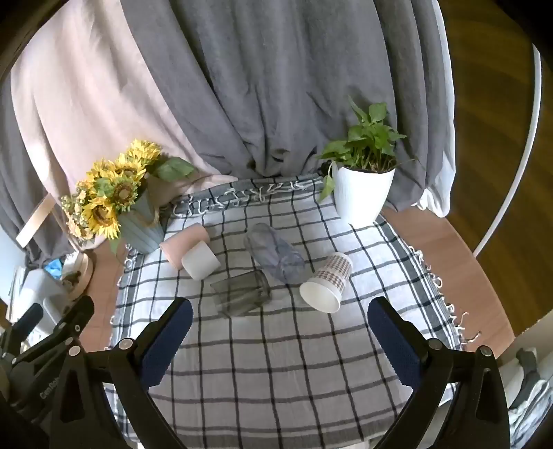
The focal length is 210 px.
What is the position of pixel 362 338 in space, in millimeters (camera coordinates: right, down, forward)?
(139, 169, 306)

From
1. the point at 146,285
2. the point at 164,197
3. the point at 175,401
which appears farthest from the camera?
the point at 164,197

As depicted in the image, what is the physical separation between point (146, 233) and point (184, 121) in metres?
0.307

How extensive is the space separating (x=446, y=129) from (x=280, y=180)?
0.461 meters

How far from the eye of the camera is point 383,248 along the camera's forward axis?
42.5 cm

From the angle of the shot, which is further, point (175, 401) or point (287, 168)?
point (287, 168)

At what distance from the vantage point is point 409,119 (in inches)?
13.56

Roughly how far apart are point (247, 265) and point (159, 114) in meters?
0.446

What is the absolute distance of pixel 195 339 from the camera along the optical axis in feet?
1.101

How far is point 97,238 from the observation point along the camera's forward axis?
561 millimetres

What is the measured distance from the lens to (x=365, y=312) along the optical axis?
0.337m

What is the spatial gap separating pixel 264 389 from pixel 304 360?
0.265 ft

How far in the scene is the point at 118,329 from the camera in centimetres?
34.6

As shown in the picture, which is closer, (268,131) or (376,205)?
(376,205)

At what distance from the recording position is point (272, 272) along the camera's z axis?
42.2 centimetres

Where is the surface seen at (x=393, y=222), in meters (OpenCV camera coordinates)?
(0.287, -0.036, 0.480)

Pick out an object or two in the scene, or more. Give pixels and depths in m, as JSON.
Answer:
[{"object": "white pot", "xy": [361, 193], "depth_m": 0.403}, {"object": "ribbed blue-grey vase", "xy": [142, 225], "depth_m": 0.432}]

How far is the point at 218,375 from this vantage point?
0.947 feet
